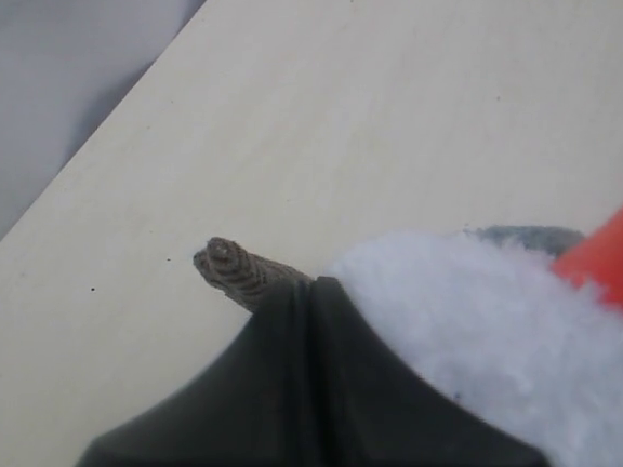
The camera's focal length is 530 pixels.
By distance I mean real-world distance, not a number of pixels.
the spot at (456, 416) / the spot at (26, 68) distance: 38.1 centimeters.
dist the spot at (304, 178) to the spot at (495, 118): 11.6 centimeters.
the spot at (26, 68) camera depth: 35.6 centimeters.
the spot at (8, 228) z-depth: 37.1 centimeters.
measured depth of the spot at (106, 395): 27.7 centimeters.
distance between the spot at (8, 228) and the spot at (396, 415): 37.7 centimeters.
